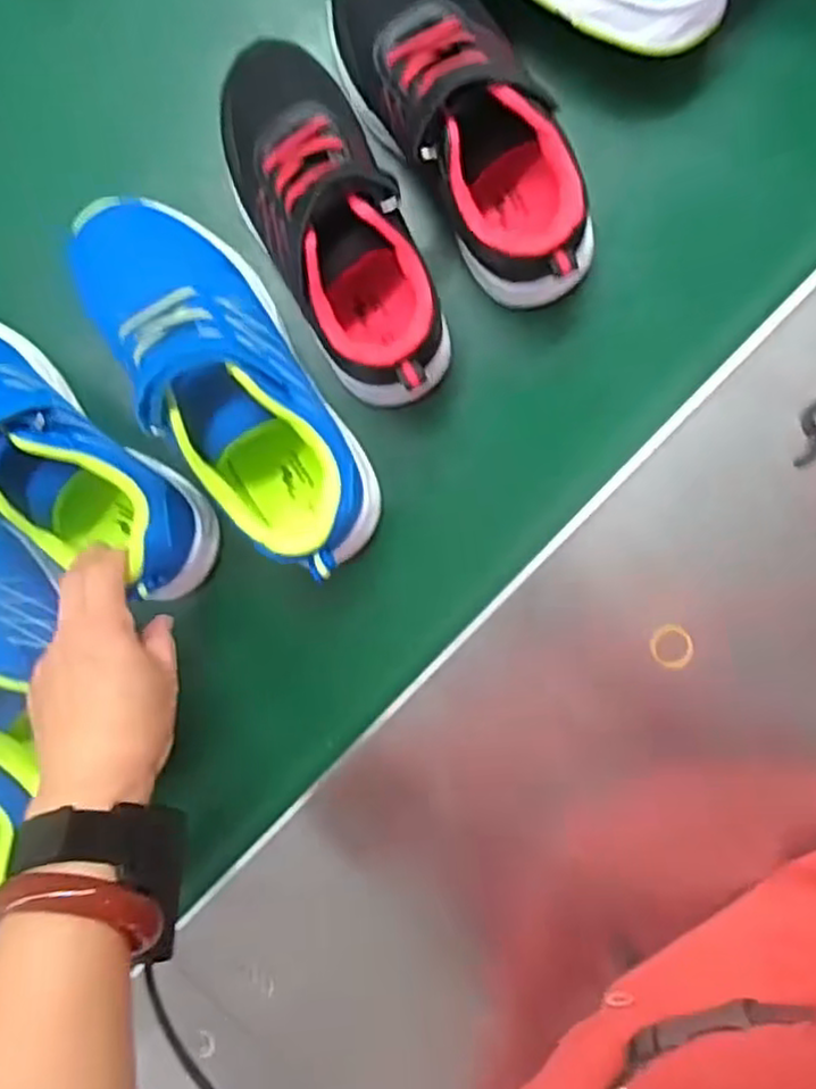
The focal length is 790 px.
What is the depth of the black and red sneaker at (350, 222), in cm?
43.5
